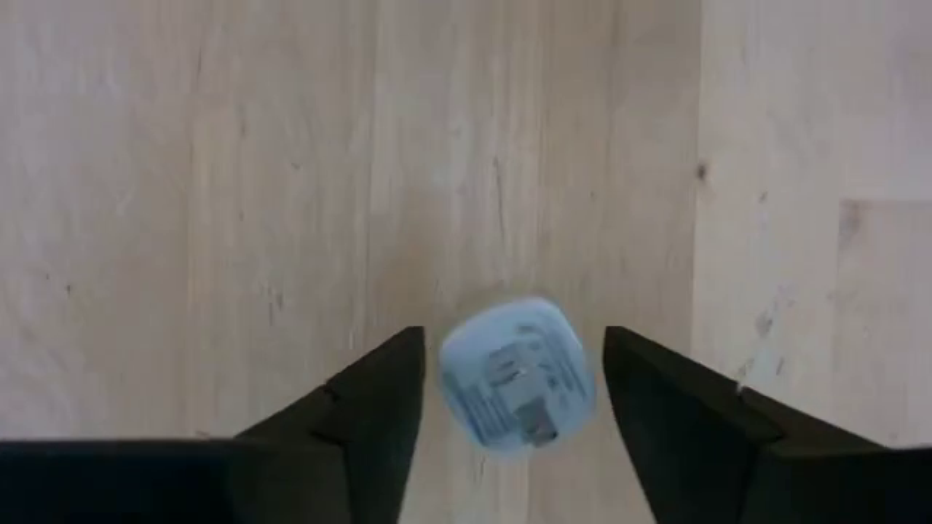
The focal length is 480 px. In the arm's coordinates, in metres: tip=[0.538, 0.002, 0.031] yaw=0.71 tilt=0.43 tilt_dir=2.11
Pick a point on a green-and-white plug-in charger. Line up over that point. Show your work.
Green-and-white plug-in charger: at (519, 380)
Spot straight below the gripper: (515, 343)
Gap right in the picture: about 0.000 m
Gap up in the picture: about -0.008 m
Picture right, in the arm's axes = (cos(yaw), sin(yaw)) = (cos(0.71), sin(0.71)) = (0.758, 0.652)
Picture up, in the arm's axes = (-sin(yaw), cos(yaw)) = (-0.652, 0.758)
Move = gap right * picture right + gap up * picture up = 0.000 * (0.758, 0.652) + (-0.008) * (-0.652, 0.758) = (0.005, -0.006) m
Target = tip + move = (0.538, 0.002) + (0.005, -0.006) = (0.543, -0.004) m
Length of the move = sqrt(0.005^2 + (-0.006)^2) = 0.008 m
Lined up before moving (within 0.02 m)? 0.008 < 0.02, so yes
